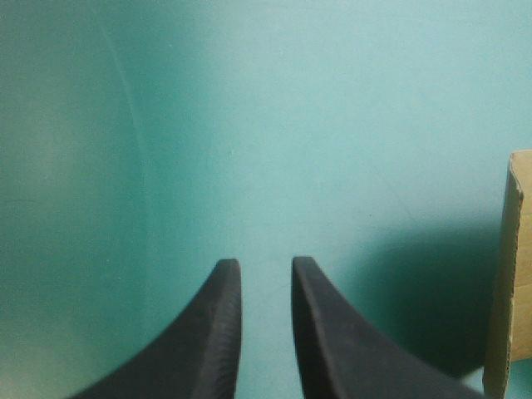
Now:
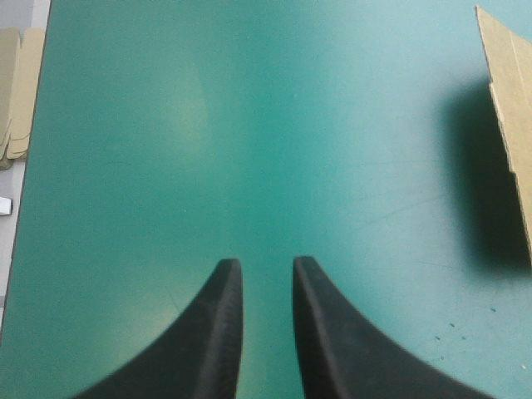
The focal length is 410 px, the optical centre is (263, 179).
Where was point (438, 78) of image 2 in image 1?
[353, 157]
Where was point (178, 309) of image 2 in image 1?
[93, 375]
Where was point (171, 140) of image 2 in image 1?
[98, 184]
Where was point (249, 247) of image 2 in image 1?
[181, 303]
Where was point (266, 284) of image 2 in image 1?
hidden
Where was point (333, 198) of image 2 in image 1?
[267, 255]
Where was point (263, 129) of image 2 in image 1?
[200, 183]
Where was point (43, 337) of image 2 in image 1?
out of view
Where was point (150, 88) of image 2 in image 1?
[75, 126]
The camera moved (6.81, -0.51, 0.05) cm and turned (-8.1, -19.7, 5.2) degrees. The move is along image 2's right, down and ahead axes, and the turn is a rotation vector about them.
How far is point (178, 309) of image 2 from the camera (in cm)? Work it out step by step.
In image 1: (93, 375)
Lens distortion: small
With the camera's turn undone = (93, 375) rotated by (8.1, 19.7, -5.2) degrees = (261, 304)
Disparity in x = 261 - 178 = 83 px
Pixels from centre = 261 - 263 = -2 px
Depth = (focal length * move right - pixels from centre * move ahead) / disparity = (410 * 6.81 - (-2) * 0.05) / 83 = (2792.1 - (-0.1)) / 83 = 2792.2 / 83 = 33.6 cm
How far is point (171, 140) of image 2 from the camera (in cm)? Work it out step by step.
In image 1: (98, 184)
Lens distortion: small
With the camera's turn undone = (98, 184) rotated by (8.1, 19.7, -5.2) degrees = (245, 135)
Disparity in x = 245 - 171 = 74 px
Pixels from centre = 245 - 263 = -18 px
Depth = (focal length * move right - pixels from centre * move ahead) / disparity = (410 * 6.81 - (-18) * 0.05) / 74 = (2792.1 - (-0.9)) / 74 = 2793 / 74 = 37.7 cm
